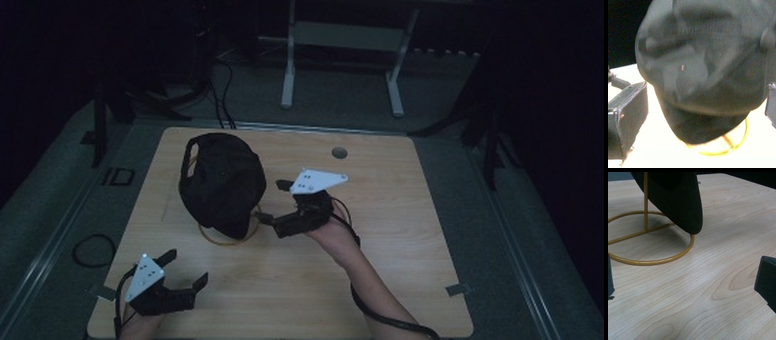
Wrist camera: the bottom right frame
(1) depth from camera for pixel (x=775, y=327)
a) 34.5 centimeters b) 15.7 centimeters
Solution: b) 15.7 centimeters
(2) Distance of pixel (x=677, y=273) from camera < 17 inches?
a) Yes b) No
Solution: a) Yes
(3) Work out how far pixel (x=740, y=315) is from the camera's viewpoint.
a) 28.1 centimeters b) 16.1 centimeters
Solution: b) 16.1 centimeters
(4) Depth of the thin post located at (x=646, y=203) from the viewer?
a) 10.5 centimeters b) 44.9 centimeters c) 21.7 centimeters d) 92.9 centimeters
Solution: c) 21.7 centimeters
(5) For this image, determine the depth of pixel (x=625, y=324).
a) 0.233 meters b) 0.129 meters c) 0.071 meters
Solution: b) 0.129 meters
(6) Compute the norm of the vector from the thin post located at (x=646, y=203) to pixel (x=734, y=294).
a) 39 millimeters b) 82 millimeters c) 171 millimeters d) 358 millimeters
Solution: c) 171 millimeters
